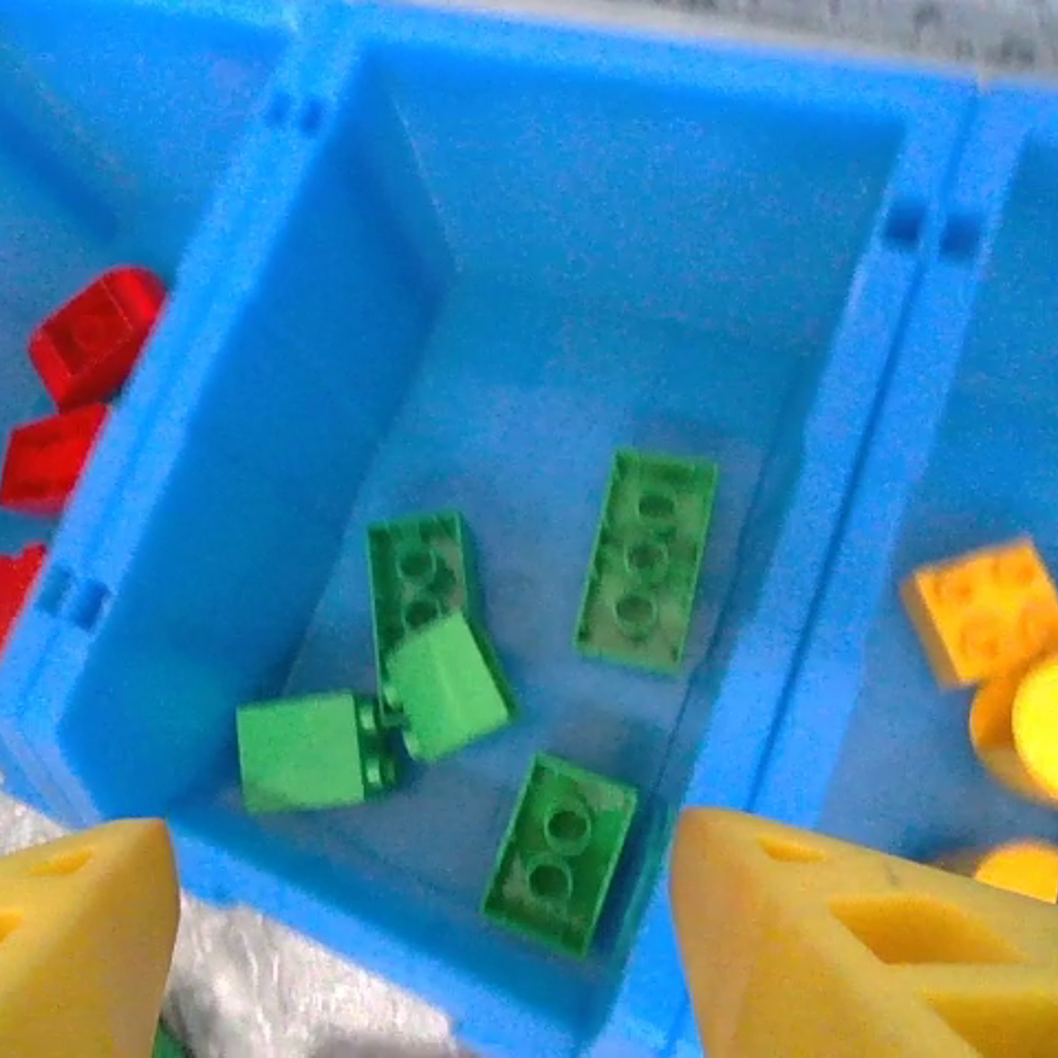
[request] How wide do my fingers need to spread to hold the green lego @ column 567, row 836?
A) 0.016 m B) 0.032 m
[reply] B
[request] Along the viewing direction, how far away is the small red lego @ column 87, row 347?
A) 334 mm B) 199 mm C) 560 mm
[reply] A
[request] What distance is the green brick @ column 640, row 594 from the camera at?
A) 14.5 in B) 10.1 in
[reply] B
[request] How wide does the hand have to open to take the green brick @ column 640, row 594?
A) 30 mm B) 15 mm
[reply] A
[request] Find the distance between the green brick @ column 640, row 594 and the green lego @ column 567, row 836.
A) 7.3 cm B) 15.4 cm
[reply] A
